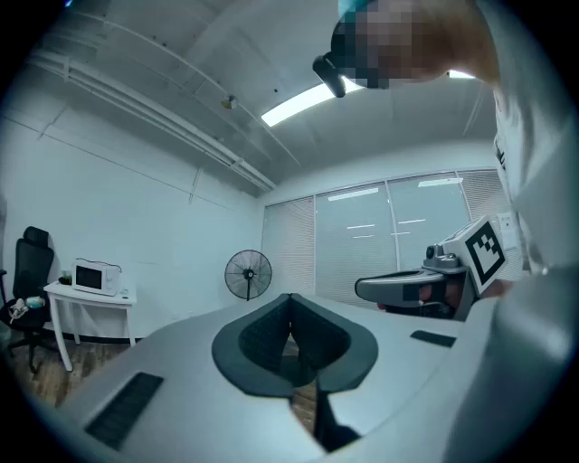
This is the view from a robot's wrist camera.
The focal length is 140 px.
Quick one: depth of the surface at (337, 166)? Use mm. 2319 mm
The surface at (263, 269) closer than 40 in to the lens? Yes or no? no
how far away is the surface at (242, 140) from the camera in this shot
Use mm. 2598 mm
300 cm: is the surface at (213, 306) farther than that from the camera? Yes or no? no
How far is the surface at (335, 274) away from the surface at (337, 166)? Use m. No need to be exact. 1.88 m
